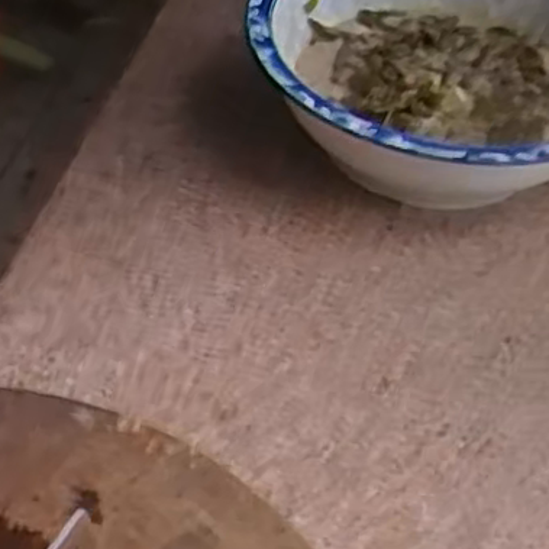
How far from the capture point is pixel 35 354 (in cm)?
44.8

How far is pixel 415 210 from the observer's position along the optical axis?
0.542m

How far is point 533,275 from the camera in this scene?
51.1 cm

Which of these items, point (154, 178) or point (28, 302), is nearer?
point (28, 302)

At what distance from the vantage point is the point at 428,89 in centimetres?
55.3

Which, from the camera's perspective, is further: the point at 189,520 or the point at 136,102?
the point at 136,102

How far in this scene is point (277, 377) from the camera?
1.488 ft

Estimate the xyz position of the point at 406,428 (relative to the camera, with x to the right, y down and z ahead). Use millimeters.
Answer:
(62, 72, 443)

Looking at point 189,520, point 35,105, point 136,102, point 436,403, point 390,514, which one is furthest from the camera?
point 35,105

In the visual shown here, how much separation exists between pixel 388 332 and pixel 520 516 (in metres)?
0.111

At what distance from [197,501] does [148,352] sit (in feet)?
0.372

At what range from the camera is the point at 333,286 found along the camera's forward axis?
1.623ft

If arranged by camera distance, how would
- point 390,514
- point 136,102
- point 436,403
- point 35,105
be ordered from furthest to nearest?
point 35,105 > point 136,102 > point 436,403 > point 390,514

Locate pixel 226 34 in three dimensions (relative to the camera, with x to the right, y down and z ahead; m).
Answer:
(-0.035, -0.175, 0.670)

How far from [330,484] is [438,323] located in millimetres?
112

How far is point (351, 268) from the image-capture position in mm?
506

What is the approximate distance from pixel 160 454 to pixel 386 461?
0.361ft

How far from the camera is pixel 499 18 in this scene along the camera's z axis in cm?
61.4

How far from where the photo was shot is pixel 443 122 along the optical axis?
0.540 m

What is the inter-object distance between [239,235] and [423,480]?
0.174 meters

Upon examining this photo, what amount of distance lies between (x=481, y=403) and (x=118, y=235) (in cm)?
21.2

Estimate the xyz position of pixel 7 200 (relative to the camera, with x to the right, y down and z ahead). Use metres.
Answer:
(-0.487, -0.135, 1.662)

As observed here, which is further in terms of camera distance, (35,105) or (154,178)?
(35,105)
